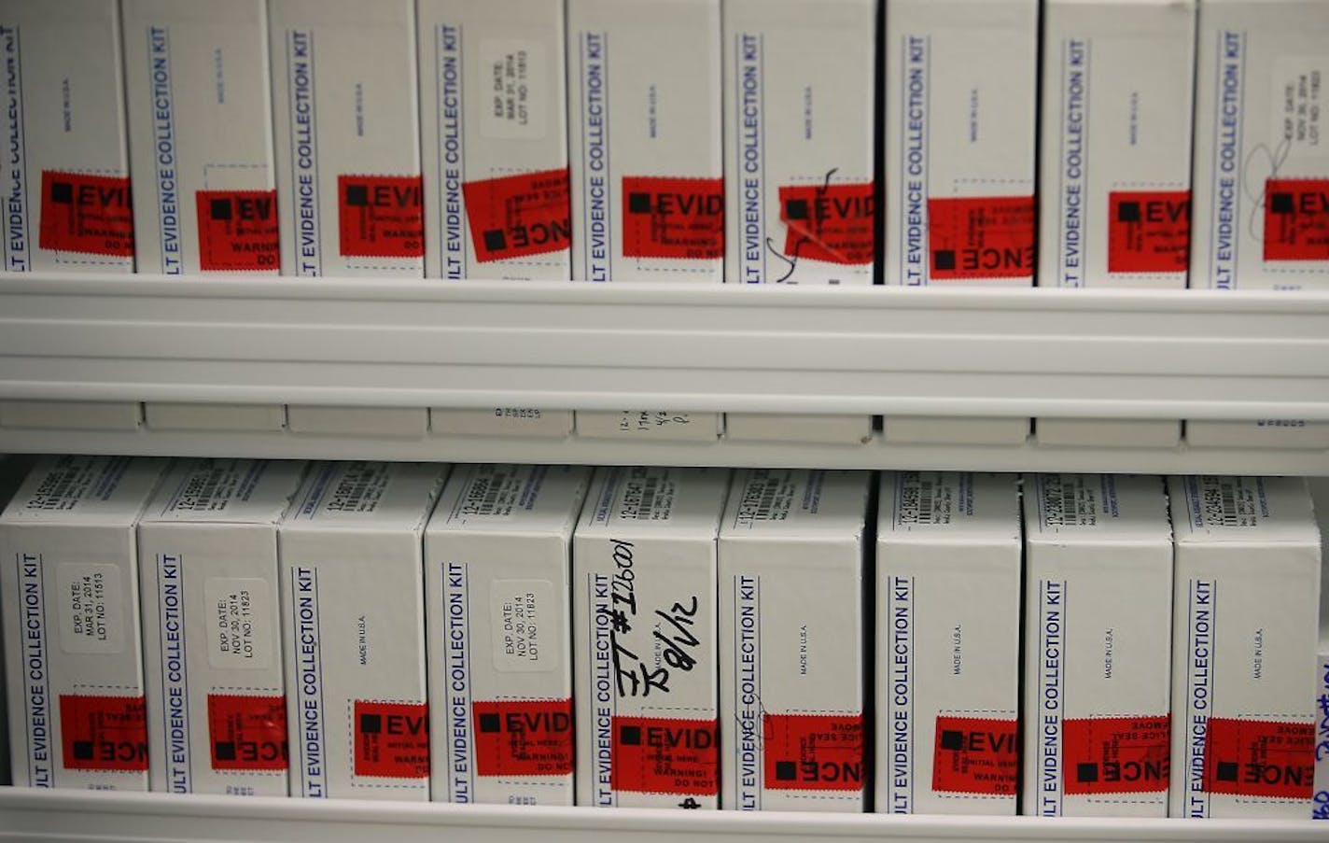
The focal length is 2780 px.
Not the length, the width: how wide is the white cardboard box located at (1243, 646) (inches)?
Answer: 2.6 in
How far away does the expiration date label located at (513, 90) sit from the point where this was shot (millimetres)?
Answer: 1264 mm
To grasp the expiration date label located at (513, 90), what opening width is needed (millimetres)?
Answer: 27 mm
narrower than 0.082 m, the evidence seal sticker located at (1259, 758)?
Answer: yes
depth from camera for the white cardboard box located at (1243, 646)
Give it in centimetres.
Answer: 130.0 cm
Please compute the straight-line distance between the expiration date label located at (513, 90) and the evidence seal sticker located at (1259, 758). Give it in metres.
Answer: 0.471 m
